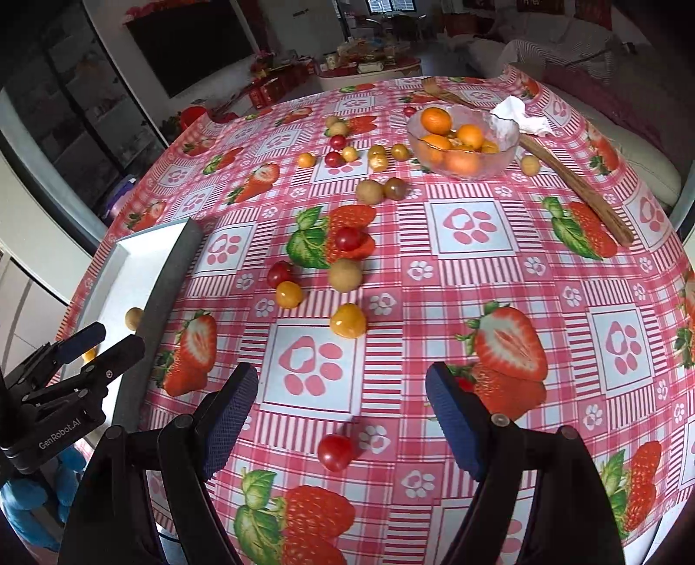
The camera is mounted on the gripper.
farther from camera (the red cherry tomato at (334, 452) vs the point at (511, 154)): the point at (511, 154)
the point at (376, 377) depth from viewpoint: 166 mm
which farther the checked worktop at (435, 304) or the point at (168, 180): the point at (168, 180)
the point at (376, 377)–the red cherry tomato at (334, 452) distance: 55 mm
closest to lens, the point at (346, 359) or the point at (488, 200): the point at (346, 359)
